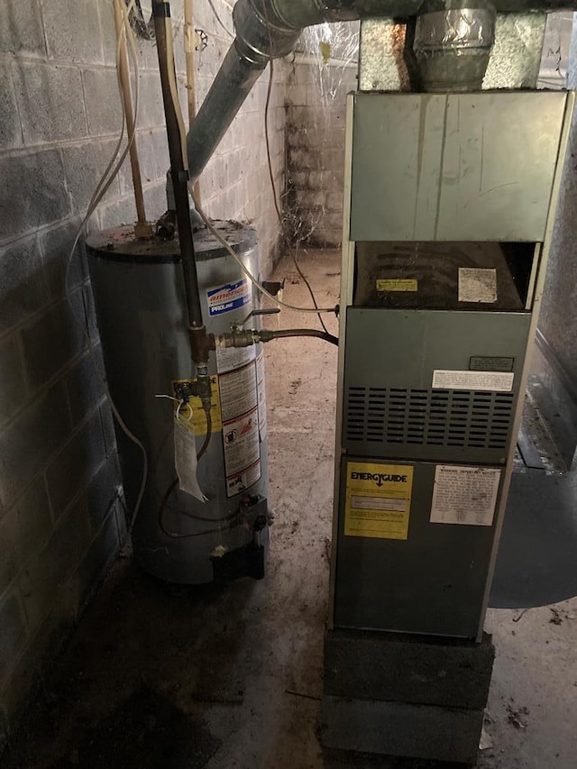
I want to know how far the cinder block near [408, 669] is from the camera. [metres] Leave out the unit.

2.04

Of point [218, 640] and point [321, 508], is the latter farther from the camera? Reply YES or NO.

YES.

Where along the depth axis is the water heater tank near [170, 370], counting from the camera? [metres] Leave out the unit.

2.25

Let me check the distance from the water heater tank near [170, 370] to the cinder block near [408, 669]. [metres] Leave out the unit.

1.01

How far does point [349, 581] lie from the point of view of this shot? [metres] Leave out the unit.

2.03

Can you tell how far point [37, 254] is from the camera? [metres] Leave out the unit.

2.17

